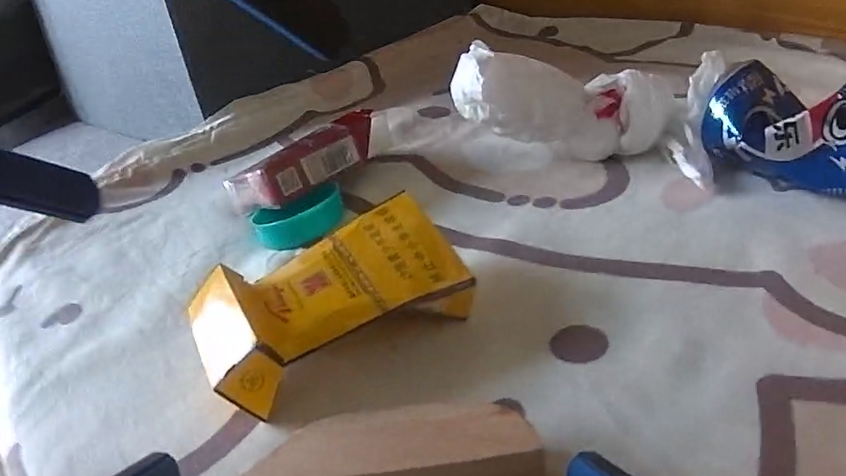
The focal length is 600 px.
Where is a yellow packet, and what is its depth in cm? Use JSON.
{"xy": [390, 258], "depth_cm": 21.1}
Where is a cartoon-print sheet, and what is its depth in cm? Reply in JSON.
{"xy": [764, 345], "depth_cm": 16.9}
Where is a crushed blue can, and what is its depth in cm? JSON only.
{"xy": [835, 145], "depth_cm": 20.3}
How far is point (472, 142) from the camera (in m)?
0.359
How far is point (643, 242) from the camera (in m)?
0.232
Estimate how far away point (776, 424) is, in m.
0.144
